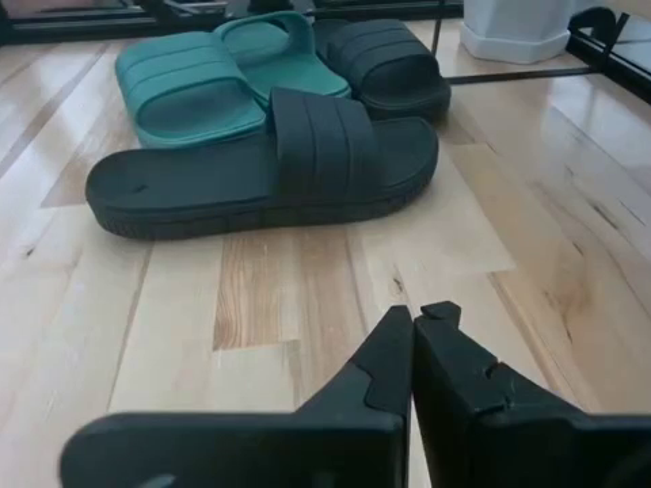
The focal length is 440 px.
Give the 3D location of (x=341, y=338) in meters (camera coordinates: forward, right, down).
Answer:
(0.228, 0.009, 0.049)

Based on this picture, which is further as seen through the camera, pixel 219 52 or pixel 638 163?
pixel 219 52

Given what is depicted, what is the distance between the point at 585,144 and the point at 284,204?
267 millimetres

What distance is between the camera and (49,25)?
0.63 metres

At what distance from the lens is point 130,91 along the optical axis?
1.192ft

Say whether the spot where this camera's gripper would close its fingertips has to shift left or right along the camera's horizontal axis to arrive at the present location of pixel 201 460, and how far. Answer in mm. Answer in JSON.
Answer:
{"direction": "left", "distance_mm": 31}

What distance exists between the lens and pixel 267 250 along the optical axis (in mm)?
284

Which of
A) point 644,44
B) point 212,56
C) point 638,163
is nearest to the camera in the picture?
point 638,163

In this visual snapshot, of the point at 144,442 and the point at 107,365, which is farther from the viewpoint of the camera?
the point at 107,365

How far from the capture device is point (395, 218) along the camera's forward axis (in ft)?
0.98

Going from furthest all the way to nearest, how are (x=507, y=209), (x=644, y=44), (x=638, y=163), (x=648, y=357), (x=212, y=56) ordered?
(x=644, y=44)
(x=212, y=56)
(x=638, y=163)
(x=507, y=209)
(x=648, y=357)

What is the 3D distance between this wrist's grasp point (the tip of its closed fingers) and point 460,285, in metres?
0.15

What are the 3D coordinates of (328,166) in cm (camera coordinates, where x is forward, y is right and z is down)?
(27.8, 0.3, -4.9)

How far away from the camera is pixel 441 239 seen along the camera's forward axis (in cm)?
28.0

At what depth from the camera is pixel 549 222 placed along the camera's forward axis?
0.936ft

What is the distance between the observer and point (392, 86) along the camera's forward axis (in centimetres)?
38.9

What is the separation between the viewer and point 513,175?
1.082 ft

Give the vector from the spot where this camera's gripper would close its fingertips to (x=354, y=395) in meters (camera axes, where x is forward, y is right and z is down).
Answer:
(-0.045, -0.016, 0.003)

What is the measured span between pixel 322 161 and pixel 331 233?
0.155 feet

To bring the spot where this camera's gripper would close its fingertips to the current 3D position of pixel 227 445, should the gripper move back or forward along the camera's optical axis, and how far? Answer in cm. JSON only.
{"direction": "back", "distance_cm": 7.1}

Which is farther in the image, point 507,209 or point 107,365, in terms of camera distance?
point 507,209

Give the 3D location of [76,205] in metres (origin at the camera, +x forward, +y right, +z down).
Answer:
(0.333, -0.178, -0.028)

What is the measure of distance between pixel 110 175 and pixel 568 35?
54.2 centimetres

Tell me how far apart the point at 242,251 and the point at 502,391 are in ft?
0.78

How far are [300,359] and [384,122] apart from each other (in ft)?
0.69

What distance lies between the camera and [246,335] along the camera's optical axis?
234mm

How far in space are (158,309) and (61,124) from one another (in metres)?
0.29
